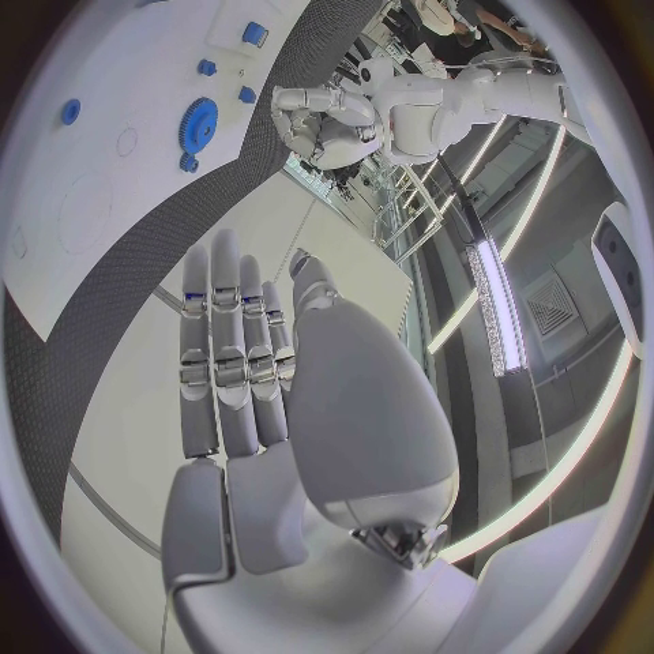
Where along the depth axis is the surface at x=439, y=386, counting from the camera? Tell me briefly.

I'd say 2.0 meters.

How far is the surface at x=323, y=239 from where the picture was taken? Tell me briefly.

It's about 1.1 meters away.

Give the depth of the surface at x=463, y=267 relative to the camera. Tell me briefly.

The camera is 2.0 meters from the surface at x=463, y=267.

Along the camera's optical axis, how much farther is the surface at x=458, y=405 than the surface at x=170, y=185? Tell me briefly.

Estimated 1.6 meters.

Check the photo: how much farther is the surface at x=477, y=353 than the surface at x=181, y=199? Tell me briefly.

Roughly 1.5 meters.

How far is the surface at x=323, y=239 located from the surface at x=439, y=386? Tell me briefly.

Looks like 2.0 meters.

